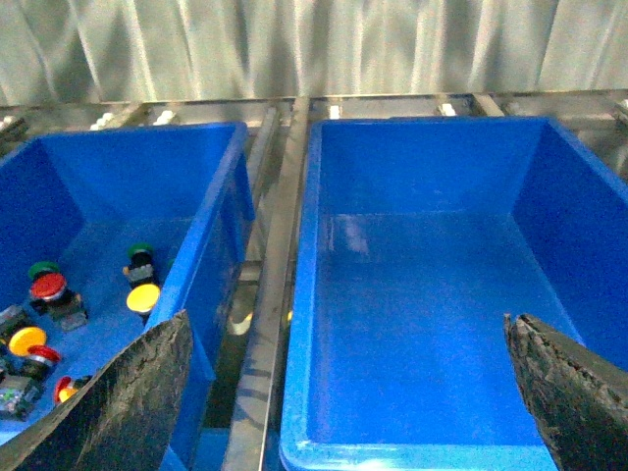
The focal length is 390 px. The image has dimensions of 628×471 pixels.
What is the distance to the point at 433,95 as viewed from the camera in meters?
1.076

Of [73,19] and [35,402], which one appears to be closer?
[35,402]

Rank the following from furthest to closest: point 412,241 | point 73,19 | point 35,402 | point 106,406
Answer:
point 73,19
point 412,241
point 35,402
point 106,406

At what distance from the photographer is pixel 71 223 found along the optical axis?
671 millimetres

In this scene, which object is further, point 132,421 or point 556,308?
point 556,308

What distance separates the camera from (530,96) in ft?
3.402

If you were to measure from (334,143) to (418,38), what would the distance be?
1.946 ft

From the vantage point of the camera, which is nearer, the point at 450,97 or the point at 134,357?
the point at 134,357

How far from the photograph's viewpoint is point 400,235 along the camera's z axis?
0.642m

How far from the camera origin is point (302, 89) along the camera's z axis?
107.9 centimetres

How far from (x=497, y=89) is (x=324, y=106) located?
1.548 ft

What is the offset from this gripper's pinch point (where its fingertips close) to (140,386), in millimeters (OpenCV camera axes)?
(-43, 7, -23)

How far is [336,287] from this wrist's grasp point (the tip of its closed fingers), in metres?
0.456

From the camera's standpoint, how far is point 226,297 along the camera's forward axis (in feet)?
1.649

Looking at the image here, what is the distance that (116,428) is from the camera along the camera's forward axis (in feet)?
0.232

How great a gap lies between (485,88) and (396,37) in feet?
0.921

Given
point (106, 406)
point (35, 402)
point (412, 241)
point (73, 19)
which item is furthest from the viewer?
point (73, 19)

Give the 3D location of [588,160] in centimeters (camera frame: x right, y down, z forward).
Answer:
(33.9, -9.9, 47.9)

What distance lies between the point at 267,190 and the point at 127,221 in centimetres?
26.8

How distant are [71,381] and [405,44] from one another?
3.346 ft

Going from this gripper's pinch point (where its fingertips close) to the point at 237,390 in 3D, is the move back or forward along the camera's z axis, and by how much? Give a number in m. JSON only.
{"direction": "forward", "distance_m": 0.319}

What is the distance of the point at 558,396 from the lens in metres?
0.081

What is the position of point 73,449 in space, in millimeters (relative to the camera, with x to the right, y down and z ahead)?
(-38, 33, 61)

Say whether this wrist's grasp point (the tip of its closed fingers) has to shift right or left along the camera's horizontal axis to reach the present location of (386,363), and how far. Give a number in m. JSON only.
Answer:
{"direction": "right", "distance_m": 0.076}

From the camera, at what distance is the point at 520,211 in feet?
2.075

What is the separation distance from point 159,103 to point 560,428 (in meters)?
1.180

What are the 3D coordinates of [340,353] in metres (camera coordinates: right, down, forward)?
(0.030, 0.134, 0.463)
